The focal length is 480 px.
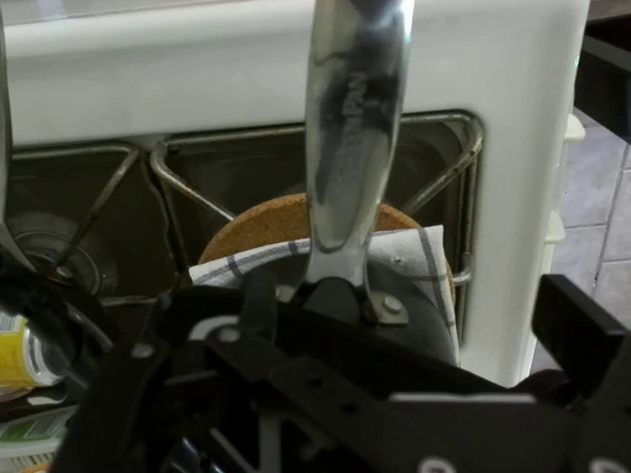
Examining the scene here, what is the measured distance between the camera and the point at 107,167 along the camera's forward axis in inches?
12.93

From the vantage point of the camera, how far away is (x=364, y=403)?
3.29 inches

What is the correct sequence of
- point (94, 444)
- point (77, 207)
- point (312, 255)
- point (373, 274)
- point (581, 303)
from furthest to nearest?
point (77, 207)
point (373, 274)
point (312, 255)
point (581, 303)
point (94, 444)

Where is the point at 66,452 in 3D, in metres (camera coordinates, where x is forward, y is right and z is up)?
(0.077, -0.040, -0.035)

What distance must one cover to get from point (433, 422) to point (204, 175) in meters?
0.28

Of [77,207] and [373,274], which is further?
[77,207]

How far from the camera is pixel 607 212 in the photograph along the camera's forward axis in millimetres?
1273

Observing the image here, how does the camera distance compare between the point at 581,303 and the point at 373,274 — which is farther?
the point at 373,274

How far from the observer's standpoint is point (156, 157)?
29.6 cm

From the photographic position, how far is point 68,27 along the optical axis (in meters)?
0.27

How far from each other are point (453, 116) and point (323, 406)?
250 mm

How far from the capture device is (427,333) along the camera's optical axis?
0.24m

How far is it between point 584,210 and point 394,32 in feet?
4.38

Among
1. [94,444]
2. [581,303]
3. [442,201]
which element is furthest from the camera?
[442,201]

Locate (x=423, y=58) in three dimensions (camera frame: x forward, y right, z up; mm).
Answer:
(278, 62, 103)

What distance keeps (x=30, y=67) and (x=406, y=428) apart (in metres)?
0.30

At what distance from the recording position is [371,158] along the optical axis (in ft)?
0.49

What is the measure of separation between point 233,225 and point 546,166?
7.93 inches

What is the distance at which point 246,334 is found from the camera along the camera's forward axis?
0.12m

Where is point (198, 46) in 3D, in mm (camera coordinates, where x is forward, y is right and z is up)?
(277, -67, 109)

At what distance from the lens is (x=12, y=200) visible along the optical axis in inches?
13.94

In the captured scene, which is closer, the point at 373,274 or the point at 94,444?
the point at 94,444

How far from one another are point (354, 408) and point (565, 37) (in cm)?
26.6
